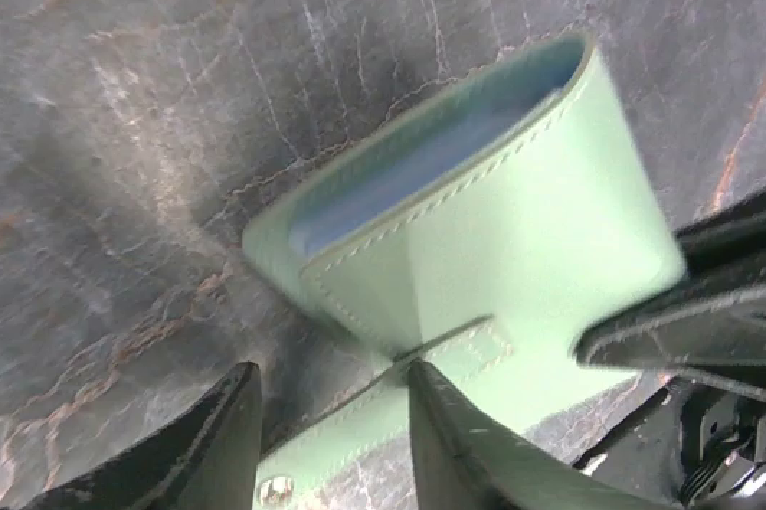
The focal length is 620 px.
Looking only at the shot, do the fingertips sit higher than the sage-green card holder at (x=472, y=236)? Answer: No
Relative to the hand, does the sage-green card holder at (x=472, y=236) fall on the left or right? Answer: Right
